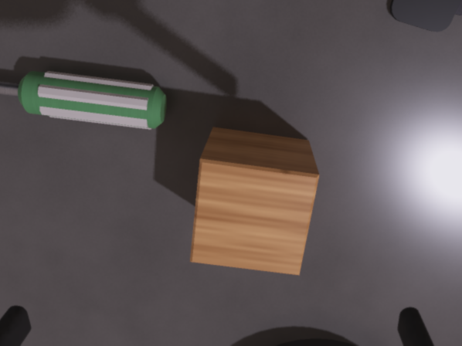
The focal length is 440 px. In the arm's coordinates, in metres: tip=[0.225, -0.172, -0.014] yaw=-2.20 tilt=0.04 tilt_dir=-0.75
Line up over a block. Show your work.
Block: at (253, 201)
Going straight down, the gripper lands at: (230, 219)
Offset right in the image ≈ 0.009 m
Offset up in the image ≈ 0.008 m
Image right, in the arm's axes = (cos(yaw), sin(yaw)) = (cos(-2.20), sin(-2.20)) = (-0.589, -0.808)
Image up, in the arm's axes = (-sin(yaw), cos(yaw)) = (0.808, -0.589)
Move = offset right × image right + offset up × image up = 0.009 × (-0.589, -0.808) + 0.008 × (0.808, -0.589) = (0.001, -0.012) m
New position = tip + move = (0.225, -0.172) + (0.001, -0.012) = (0.226, -0.184) m
Distance to move = √(0.001² + (-0.012)²) = 0.012 m
Lined up before the move (within 0.02 m)? 0.012 < 0.02, so yes
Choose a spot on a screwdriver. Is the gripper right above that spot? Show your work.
Screwdriver: at (79, 97)
Going straight down, the gripper lands at: (230, 219)
Offset right in the image ≈ -0.063 m
Offset up in the image ≈ 0.042 m
Image right, in the arm's axes = (cos(yaw), sin(yaw)) = (cos(-2.20), sin(-2.20)) = (-0.589, -0.808)
Image up, in the arm's axes = (-sin(yaw), cos(yaw)) = (0.808, -0.589)
Move = offset right × image right + offset up × image up = -0.063 × (-0.589, -0.808) + 0.042 × (0.808, -0.589) = (0.071, 0.026) m
New position = tip + move = (0.225, -0.172) + (0.071, 0.026) = (0.296, -0.146) m
Distance to move = √(0.071² + 0.026²) = 0.076 m
Lined up (within 0.02 m)? 0.076 ≥ 0.02, so no
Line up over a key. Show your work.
Key: at (445, 3)
Going straight down, the gripper lands at: (230, 219)
Offset right in the image ≈ 0.088 m
Offset up in the image ≈ 0.079 m
Image right, in the arm's axes = (cos(yaw), sin(yaw)) = (cos(-2.20), sin(-2.20)) = (-0.589, -0.808)
Image up, in the arm's axes = (-sin(yaw), cos(yaw)) = (0.808, -0.589)
Move = offset right × image right + offset up × image up = 0.088 × (-0.589, -0.808) + 0.079 × (0.808, -0.589) = (0.012, -0.118) m
New position = tip + move = (0.225, -0.172) + (0.012, -0.118) = (0.237, -0.290) m
Distance to move = √(0.012² + (-0.118)²) = 0.119 m
Lined up before the move (within 0.02 m)? 0.119 ≥ 0.02, so no
